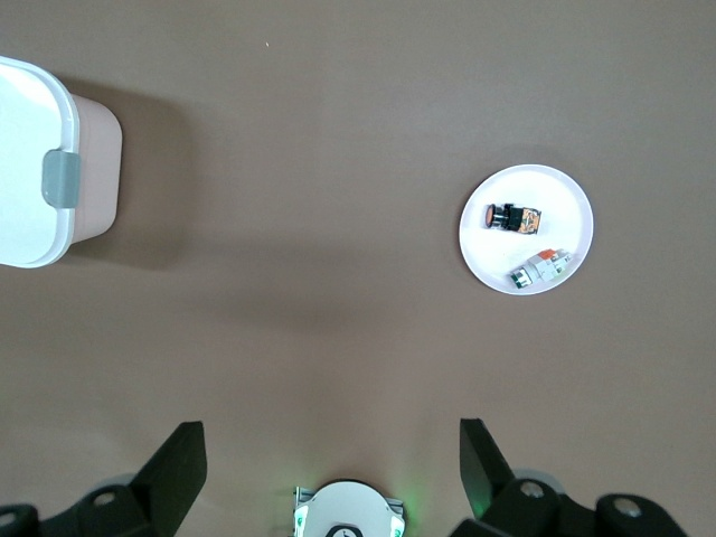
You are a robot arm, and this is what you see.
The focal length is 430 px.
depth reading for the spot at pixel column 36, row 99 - 47.9 centimetres
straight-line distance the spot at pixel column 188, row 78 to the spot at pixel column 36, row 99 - 19.5 centimetres
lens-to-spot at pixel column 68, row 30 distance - 60.9 centimetres
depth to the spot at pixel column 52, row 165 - 49.2 centimetres
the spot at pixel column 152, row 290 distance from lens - 68.3 centimetres
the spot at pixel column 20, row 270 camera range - 69.1 centimetres
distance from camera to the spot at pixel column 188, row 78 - 61.2 centimetres
